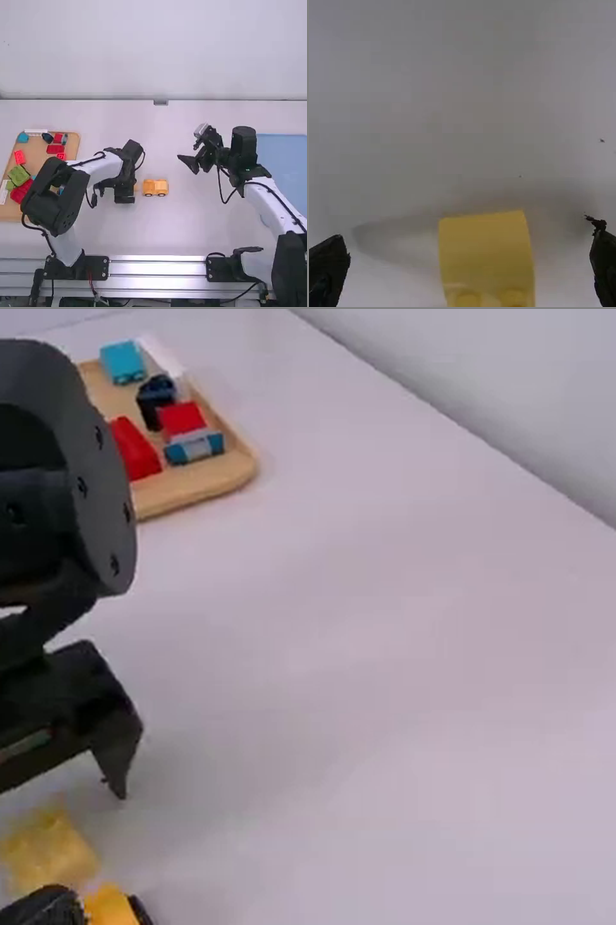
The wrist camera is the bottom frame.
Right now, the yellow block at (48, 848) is 10.8 inches from the gripper tips.
